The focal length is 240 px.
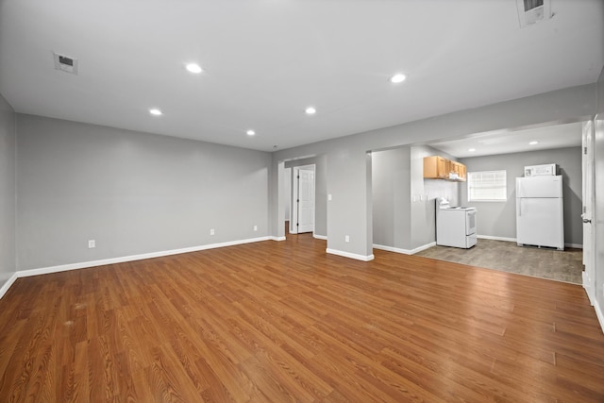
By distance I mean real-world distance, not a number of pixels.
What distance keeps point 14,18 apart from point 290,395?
317 cm

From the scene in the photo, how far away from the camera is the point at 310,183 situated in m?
8.20

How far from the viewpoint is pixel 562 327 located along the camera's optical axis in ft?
7.43

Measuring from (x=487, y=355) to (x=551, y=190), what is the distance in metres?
5.70

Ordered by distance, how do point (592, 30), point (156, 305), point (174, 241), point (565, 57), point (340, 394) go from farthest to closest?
point (174, 241)
point (156, 305)
point (565, 57)
point (592, 30)
point (340, 394)

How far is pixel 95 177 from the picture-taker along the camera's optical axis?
13.7 feet

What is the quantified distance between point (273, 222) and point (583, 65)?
19.8 ft

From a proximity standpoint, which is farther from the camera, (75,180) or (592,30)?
(75,180)

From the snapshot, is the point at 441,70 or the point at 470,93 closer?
the point at 441,70

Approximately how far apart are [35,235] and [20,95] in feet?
6.87

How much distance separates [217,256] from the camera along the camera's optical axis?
16.1 feet

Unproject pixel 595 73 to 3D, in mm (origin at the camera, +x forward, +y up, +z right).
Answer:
(2314, 1255, 2875)

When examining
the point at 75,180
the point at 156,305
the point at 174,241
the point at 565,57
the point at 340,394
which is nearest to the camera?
the point at 340,394

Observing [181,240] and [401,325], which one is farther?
[181,240]

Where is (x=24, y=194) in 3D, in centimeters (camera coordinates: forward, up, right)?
(361, 10, -424)

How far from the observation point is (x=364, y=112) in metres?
3.50

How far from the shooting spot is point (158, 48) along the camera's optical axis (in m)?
2.00

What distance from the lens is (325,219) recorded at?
694 centimetres

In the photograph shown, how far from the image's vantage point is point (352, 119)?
3816 mm

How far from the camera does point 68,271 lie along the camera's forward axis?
3904 mm

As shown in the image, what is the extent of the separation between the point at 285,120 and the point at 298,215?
4.33 meters

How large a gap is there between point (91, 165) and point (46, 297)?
2.26 metres

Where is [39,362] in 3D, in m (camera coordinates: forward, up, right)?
(1.78, -1.21, -1.97)
